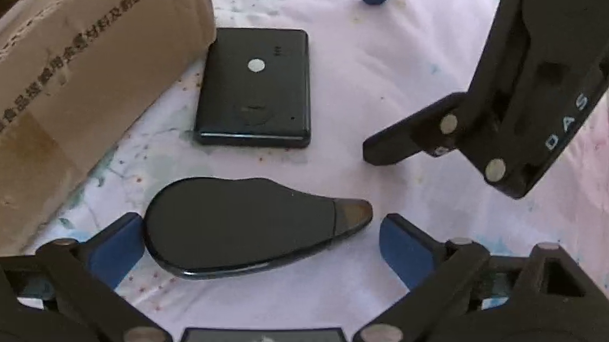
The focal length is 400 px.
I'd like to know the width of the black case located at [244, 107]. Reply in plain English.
roughly 4.8 centimetres
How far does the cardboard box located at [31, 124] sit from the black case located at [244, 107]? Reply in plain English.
8.9 centimetres
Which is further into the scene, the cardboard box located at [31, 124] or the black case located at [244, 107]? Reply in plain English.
The black case sits farther back.
